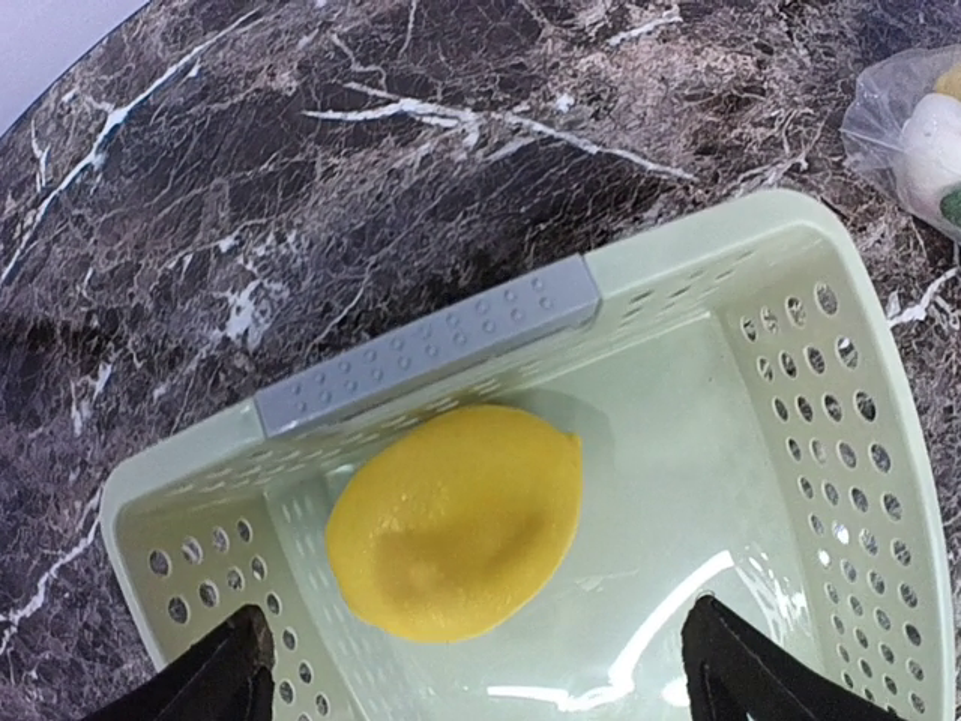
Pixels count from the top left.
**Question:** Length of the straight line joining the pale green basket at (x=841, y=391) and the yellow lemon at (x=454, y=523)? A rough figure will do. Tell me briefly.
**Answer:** I get 11 centimeters.

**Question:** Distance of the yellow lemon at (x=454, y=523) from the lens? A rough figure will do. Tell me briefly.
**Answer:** 14 centimeters, roughly.

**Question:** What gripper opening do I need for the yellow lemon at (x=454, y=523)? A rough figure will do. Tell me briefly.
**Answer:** I'd estimate 6 centimeters.

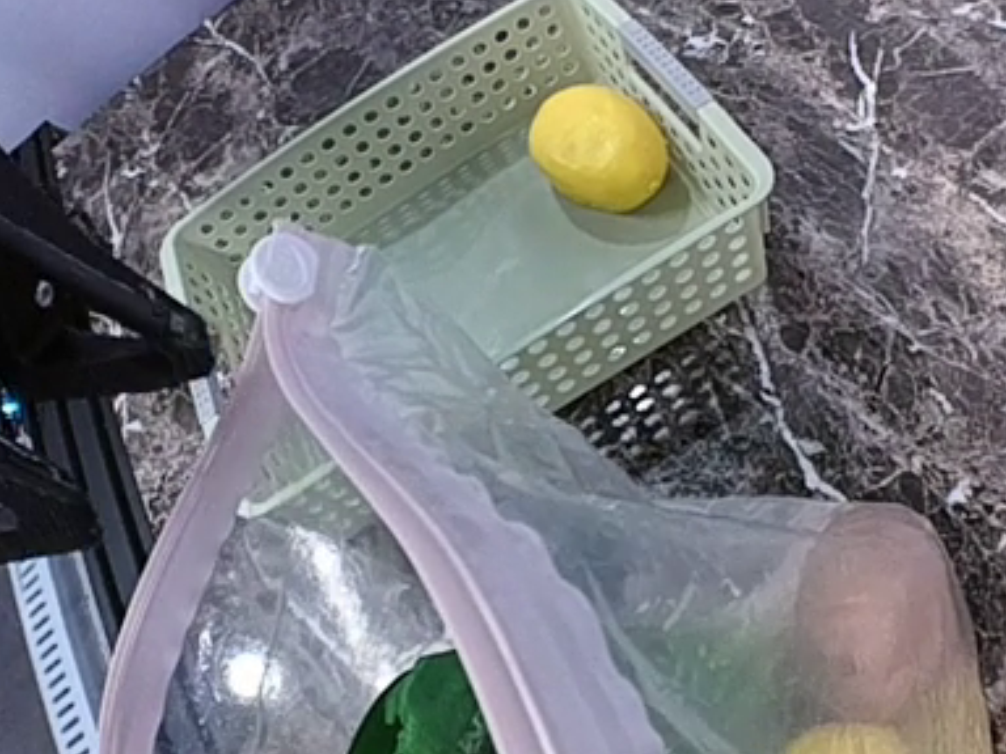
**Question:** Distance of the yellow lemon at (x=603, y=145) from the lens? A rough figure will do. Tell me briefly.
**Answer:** 46 centimeters, roughly.

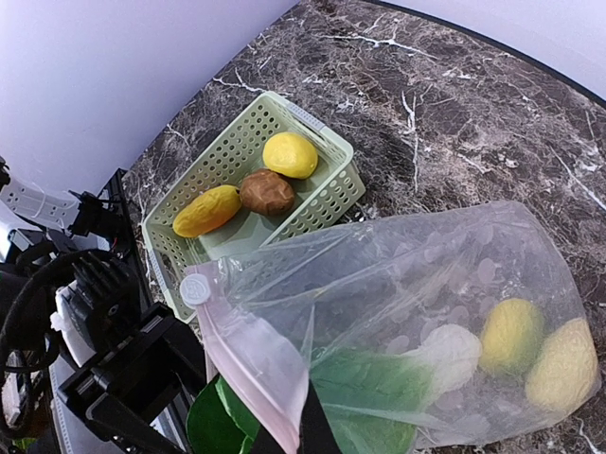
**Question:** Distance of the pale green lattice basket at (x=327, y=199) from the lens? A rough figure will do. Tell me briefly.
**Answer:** 37 centimeters, roughly.

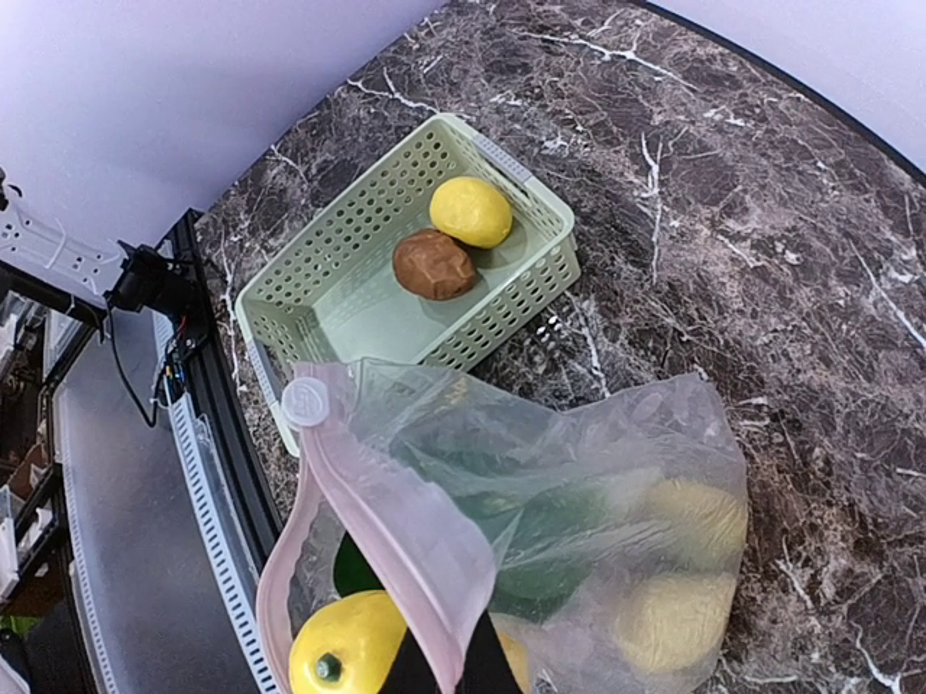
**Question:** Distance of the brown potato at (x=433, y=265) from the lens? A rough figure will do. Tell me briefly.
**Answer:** 42 centimeters, roughly.

